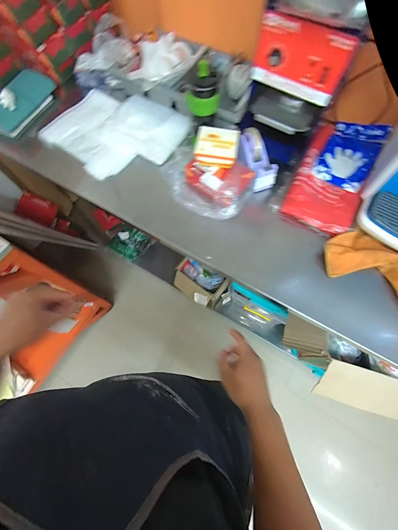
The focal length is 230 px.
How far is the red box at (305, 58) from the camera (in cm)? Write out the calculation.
Opposite edges: (260, 25), (352, 56)
Physical span ≈ 21.7 cm
Span in the image = √((352 − 260)² + (56 − 25)²) = 97 px
Distance from the camera = focal length × physical span / span in the image = 230 × 21.7 / 97 = 51.5 cm
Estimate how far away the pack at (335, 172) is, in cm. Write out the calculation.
Opposite edges: (358, 124), (312, 228)
Physical span ≈ 33.5 cm
Span in the image = √((358 − 312)² + (228 − 124)²) = 114 px
Distance from the camera = focal length × physical span / span in the image = 230 × 33.5 / 114 = 67.6 cm
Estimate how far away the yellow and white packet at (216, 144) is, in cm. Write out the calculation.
Opposite edges: (193, 147), (238, 147)
Physical span ≈ 12.6 cm
Span in the image = 238 − 193 = 45 px
Distance from the camera = focal length × physical span / span in the image = 230 × 12.6 / 45 = 64.4 cm
